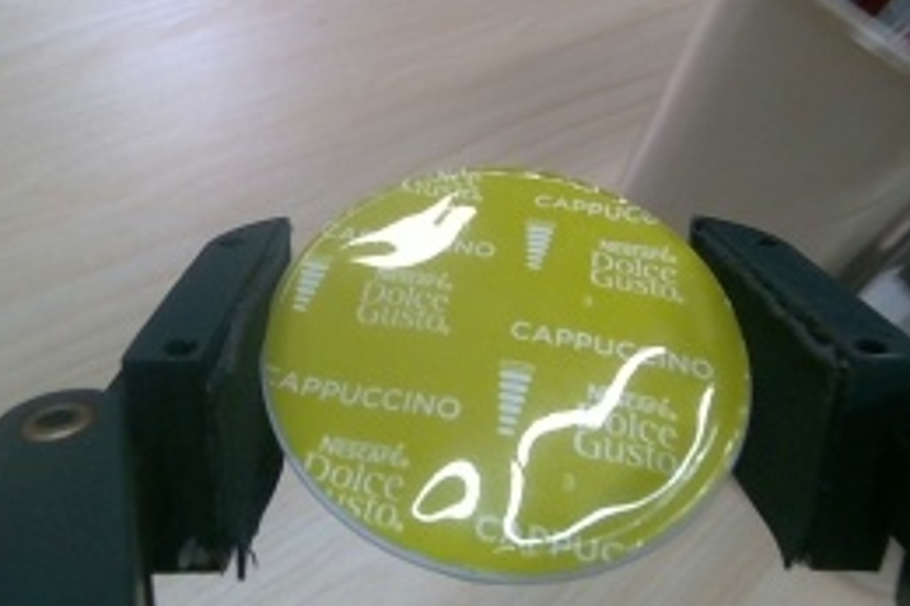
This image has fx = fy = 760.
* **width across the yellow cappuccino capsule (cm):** 5.0
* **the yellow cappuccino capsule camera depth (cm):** 7.8
